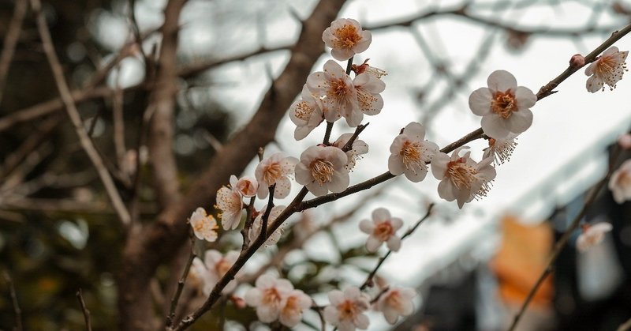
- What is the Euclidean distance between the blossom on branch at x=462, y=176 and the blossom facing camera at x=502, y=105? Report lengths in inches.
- 1.2in.
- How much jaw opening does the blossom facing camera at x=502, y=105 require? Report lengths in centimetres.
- 2.3cm.
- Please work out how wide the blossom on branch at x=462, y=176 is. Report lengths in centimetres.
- 2.2cm.
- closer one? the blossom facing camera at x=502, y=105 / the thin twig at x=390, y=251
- The blossom facing camera.
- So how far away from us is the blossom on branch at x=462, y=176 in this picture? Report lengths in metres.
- 0.360m.
